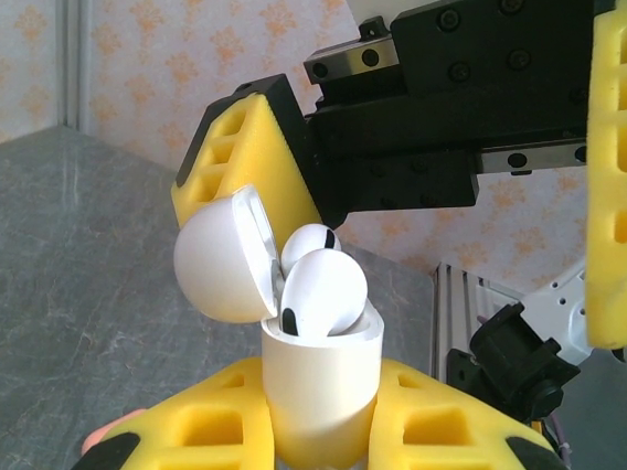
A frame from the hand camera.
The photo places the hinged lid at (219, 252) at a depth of 6.6 cm.
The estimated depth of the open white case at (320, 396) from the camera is 6.7 cm.
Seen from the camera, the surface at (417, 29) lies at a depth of 12.4 cm.
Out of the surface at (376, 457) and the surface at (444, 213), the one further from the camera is the surface at (444, 213).
